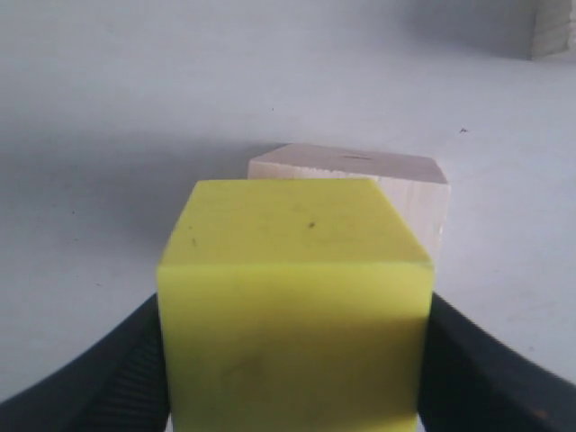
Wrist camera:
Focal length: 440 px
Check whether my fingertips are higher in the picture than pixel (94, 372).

Yes.

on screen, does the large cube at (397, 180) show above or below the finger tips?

In the image, the large cube at (397, 180) is above the finger tips.

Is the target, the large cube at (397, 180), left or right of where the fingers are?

The large cube at (397, 180) lies to the gripper's right.

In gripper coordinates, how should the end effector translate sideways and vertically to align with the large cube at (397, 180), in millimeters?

To center the large cube at (397, 180) on the tool axis, the gripper moves 42 mm to the right and 20 mm up.

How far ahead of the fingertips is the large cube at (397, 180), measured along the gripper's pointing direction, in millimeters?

Along the tool axis, the large cube at (397, 180) sits beyond the tool tip by 62 mm.

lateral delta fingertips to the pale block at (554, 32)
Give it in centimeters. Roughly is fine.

In the left-right direction, the pale block at (554, 32) is displaced from the claw by 11 cm to the right.

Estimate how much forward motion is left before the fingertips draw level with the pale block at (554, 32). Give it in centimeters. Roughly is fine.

In the pointing direction, the distance still to close between the jaws and the pale block at (554, 32) is 10 cm.

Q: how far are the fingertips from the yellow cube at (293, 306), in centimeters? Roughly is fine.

From the fingertips, the distance to the yellow cube at (293, 306) comes to 3 cm.

